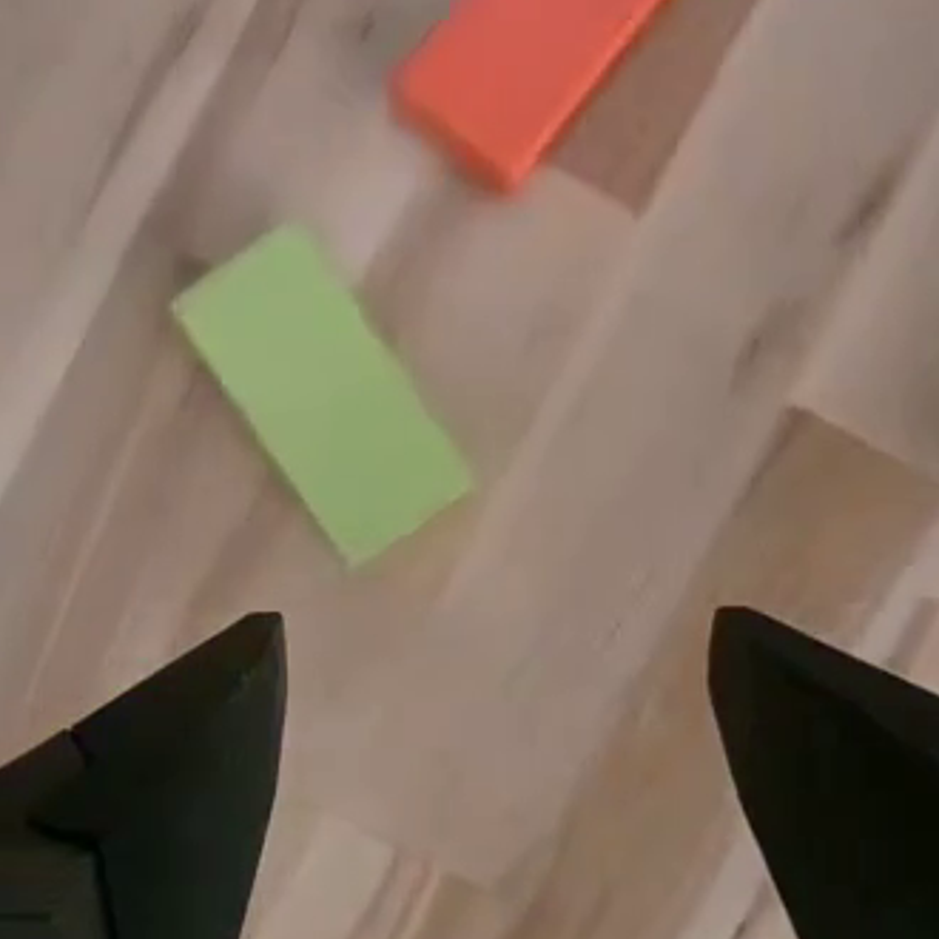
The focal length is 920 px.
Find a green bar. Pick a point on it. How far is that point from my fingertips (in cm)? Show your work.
Where the fingertips would meet: at (512, 645), depth: about 10.9 cm
Green bar: at (325, 394), depth: about 17.4 cm
Ahead = object depth - fingertip depth = 17.4 - 10.9 = 6.5 cm
Right of the fingertips: about -2.9 cm
Down from the fingertips: about -3.6 cm
Distance = sqrt(ahead^2 + right^2 + down^2) = sqrt(6.5^2 + (-2.9)^2 + (-3.6)^2) = 8.0 cm
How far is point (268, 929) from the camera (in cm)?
19.1
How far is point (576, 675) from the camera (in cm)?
19.0
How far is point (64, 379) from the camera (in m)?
0.185
